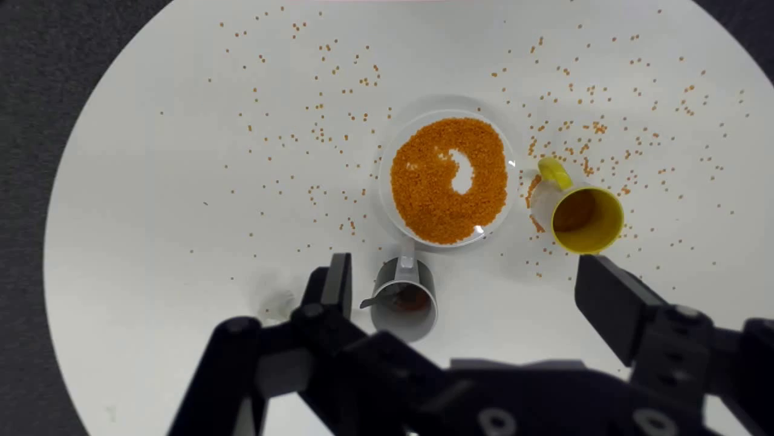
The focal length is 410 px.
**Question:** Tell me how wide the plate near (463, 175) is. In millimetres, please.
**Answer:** Roughly 189 millimetres.

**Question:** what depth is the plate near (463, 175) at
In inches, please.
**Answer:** I'd estimate 22.3 inches.

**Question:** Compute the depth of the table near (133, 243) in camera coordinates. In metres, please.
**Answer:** I'd estimate 0.633 metres.

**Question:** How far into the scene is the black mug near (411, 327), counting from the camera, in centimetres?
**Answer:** The camera is 54.9 centimetres from the black mug near (411, 327).

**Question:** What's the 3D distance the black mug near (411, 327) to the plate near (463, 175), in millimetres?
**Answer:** ~215 millimetres

